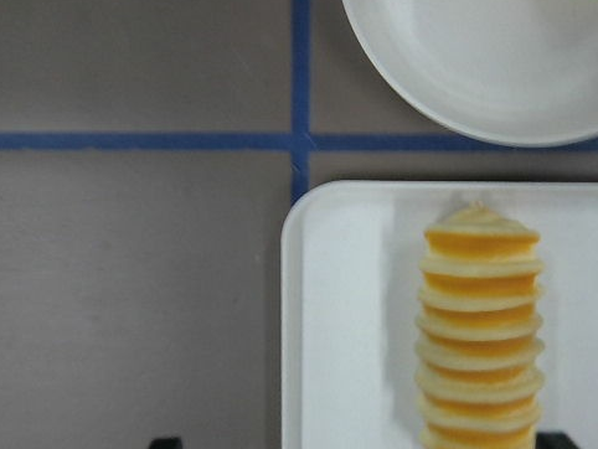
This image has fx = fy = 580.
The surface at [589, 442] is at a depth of 0.337 m.
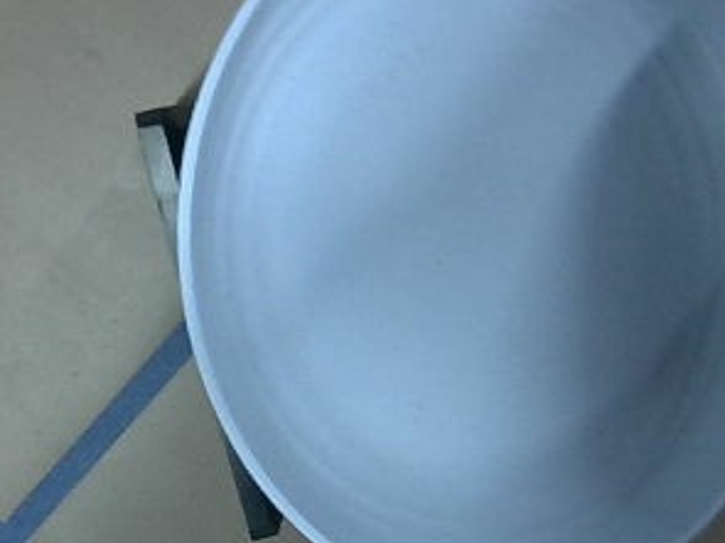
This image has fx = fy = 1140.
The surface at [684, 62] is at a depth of 0.329 m.
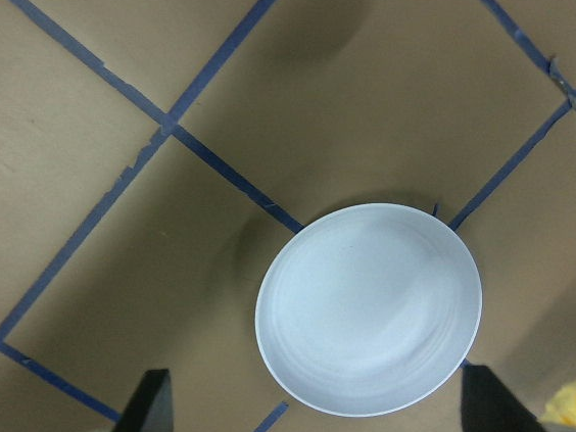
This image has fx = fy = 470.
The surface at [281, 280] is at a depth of 0.413 m.
